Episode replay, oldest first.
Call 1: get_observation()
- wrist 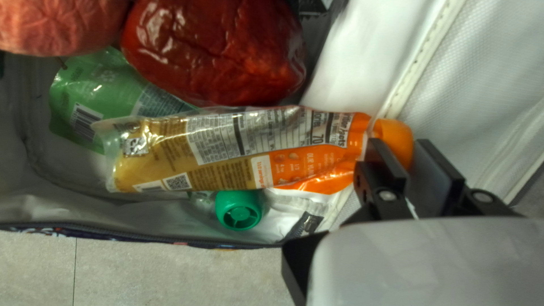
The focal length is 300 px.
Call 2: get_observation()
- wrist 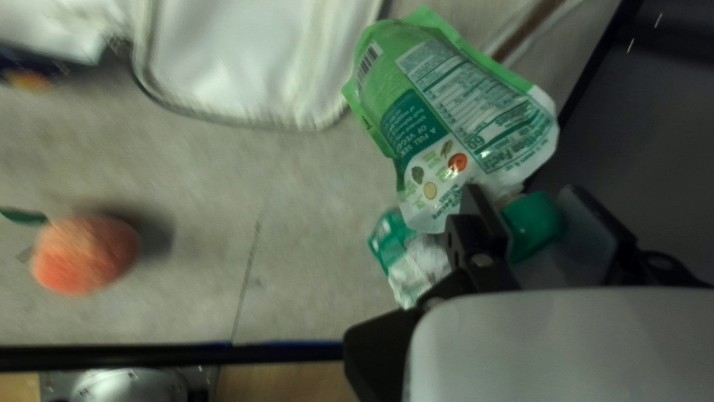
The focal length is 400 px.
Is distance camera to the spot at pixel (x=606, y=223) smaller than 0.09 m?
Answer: No
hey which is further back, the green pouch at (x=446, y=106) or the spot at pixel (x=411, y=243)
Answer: The spot at pixel (x=411, y=243)
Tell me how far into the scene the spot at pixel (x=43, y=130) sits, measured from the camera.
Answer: 0.322 m
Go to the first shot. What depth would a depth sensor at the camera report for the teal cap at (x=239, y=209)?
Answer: 0.193 m
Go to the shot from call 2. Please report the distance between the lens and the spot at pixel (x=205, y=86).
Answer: 0.310 m
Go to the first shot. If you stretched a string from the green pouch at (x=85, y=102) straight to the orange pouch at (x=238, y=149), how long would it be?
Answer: 0.096 m
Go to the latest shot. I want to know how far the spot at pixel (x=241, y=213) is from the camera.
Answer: 0.409 m
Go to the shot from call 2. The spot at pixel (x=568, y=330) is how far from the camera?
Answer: 0.074 m
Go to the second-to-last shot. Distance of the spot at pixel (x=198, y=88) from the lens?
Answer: 0.138 m
